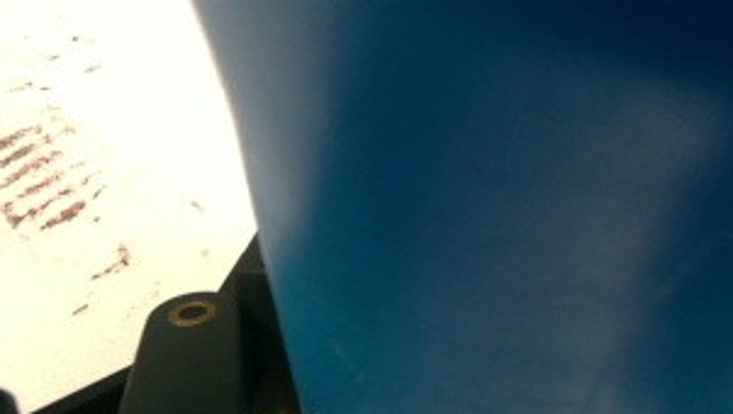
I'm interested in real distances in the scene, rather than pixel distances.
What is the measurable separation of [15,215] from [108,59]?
10.1cm

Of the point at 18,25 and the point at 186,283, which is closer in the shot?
the point at 186,283

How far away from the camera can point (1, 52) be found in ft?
0.907

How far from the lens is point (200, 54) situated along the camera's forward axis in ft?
0.897

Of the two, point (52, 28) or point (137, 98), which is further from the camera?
point (52, 28)

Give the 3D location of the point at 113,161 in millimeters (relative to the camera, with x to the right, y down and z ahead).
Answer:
(-103, -19, 224)

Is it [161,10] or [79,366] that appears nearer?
[79,366]

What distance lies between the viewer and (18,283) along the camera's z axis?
187 mm

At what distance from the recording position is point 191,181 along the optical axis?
0.216 metres

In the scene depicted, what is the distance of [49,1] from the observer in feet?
1.018

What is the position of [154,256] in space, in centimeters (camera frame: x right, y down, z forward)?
(-7.4, 1.7, 19.3)

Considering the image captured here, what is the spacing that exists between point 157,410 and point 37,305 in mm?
146

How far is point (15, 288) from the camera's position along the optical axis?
0.185 meters

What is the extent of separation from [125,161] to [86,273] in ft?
0.179

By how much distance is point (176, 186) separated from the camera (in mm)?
215

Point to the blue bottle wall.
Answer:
(568, 200)

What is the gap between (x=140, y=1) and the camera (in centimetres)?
31.0

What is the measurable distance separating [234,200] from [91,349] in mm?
69
